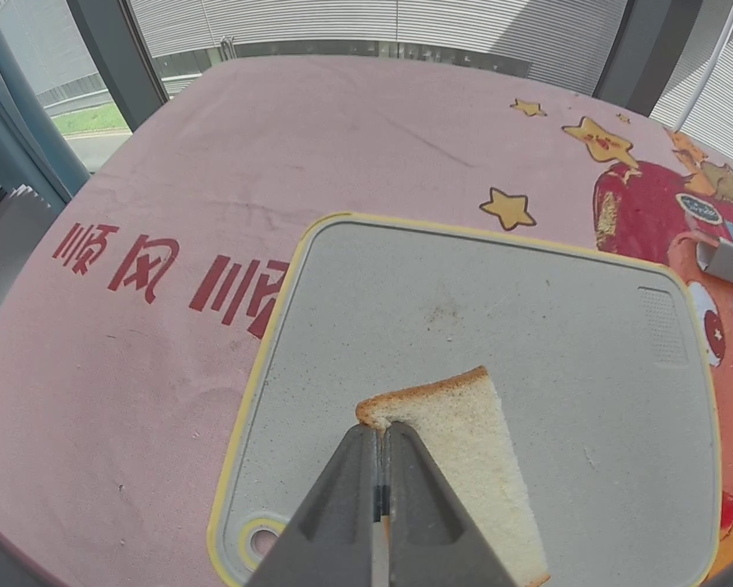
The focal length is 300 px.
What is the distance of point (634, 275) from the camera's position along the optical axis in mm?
153

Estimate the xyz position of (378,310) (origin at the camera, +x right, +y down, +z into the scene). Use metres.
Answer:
(0.006, 0.008, 0.149)

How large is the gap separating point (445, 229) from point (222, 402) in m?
0.149

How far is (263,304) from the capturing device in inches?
6.15

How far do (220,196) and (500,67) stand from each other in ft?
2.286

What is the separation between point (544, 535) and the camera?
0.313 feet

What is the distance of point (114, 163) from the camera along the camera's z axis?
0.773 feet

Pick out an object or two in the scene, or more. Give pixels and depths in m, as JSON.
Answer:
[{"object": "bread", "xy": [470, 457], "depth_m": 0.081}]

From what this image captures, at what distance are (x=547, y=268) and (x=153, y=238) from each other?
0.827ft

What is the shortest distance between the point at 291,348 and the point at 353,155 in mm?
149

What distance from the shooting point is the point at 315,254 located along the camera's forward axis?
6.54 inches

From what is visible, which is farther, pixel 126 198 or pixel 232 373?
pixel 126 198

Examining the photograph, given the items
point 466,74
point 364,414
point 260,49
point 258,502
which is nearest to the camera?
point 364,414

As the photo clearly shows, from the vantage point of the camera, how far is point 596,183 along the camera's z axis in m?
0.198

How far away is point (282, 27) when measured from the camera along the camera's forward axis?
58.4 centimetres

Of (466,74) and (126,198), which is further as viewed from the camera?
(466,74)

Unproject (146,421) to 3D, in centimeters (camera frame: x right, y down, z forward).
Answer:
(-10.9, 6.5, 12.7)

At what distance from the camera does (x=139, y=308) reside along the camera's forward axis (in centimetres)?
15.8
